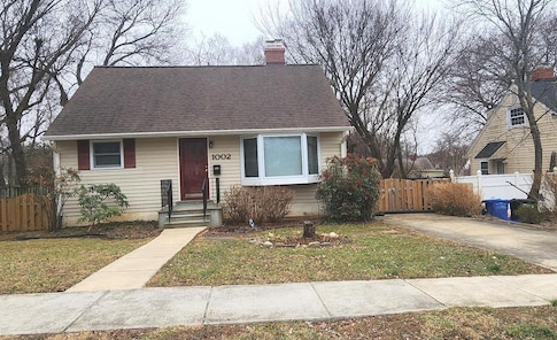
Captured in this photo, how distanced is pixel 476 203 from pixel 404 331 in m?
11.6

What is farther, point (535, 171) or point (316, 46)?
point (316, 46)

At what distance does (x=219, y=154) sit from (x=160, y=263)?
6.73 m

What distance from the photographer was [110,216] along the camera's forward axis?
11.9 meters

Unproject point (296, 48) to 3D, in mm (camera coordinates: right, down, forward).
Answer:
(975, -6307, 20733)

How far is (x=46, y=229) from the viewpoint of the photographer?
1271 cm

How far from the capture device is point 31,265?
685cm

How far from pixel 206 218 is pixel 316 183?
12.0ft

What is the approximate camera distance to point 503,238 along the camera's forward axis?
28.4 ft

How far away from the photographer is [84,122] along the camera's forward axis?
12.8 meters

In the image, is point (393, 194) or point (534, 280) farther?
point (393, 194)

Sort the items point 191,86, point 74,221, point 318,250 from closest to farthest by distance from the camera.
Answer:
1. point 318,250
2. point 74,221
3. point 191,86

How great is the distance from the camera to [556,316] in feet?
12.8

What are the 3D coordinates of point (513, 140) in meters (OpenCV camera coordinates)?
(12.39, -1.54, 20.55)

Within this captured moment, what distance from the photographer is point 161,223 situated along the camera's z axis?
38.5ft

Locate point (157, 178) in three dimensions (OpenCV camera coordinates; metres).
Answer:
(-3.82, 0.27, 13.02)

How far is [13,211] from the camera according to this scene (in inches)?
510

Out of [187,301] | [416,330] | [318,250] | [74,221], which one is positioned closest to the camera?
[416,330]

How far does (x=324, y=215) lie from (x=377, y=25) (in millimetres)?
11012

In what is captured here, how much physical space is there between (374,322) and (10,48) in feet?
56.6

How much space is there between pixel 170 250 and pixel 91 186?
5.58m

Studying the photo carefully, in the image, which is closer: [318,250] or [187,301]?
[187,301]

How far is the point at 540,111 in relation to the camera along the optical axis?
19096 mm
